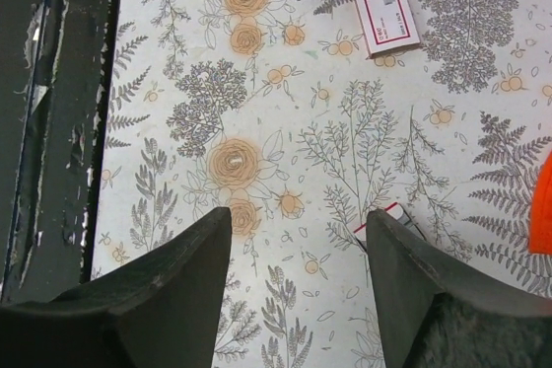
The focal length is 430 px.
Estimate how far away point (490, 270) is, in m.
0.294
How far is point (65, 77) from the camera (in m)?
0.361
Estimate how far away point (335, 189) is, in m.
0.317
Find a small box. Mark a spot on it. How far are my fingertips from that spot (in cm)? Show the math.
Where the fingertips would meet: at (297, 219), depth ≈ 14.9 cm
Small box: at (389, 31), depth ≈ 33.0 cm
Ahead = object depth - fingertip depth = 33.0 - 14.9 = 18.1 cm
Right of the fingertips ≈ 7.1 cm
Down from the fingertips ≈ -12.3 cm
Distance = √(ahead² + right² + down²) = √(18.1² + 7.1² + (-12.3)²) = 23.0 cm
